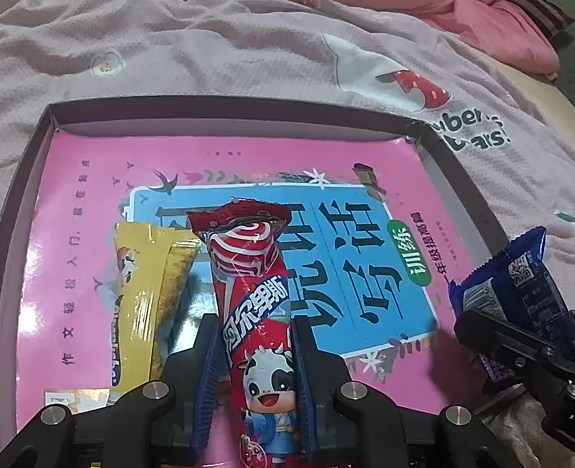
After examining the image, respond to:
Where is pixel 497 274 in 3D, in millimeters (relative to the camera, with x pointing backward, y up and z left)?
(-140, -18, -100)

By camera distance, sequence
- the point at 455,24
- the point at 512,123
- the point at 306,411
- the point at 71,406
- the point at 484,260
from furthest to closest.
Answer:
the point at 455,24 → the point at 512,123 → the point at 484,260 → the point at 71,406 → the point at 306,411

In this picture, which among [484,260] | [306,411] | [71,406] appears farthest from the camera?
[484,260]

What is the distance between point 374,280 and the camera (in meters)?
0.195

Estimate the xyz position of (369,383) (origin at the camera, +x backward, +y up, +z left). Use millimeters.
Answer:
(-156, -74, -42)

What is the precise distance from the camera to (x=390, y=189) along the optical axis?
24.9cm

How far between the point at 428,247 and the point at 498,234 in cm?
6.0

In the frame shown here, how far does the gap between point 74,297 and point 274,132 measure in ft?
0.582

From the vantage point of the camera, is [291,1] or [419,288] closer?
[419,288]

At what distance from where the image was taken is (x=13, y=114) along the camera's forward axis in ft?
0.614

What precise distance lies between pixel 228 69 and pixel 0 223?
23.4 cm

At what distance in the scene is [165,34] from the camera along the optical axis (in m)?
0.286

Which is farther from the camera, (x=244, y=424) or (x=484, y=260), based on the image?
(x=484, y=260)

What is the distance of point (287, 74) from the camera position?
31.4 centimetres

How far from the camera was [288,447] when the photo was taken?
9.3cm

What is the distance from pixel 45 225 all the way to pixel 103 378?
9.1cm

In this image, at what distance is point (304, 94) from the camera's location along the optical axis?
11.95 inches

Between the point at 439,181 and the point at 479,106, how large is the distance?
226mm

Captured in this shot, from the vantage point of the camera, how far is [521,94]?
45.7 centimetres

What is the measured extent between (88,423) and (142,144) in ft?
0.610

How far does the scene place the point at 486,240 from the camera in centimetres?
22.8

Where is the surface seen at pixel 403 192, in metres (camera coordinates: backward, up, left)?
(-0.252, 0.032, -0.089)

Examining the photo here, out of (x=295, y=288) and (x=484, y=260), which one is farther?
(x=484, y=260)
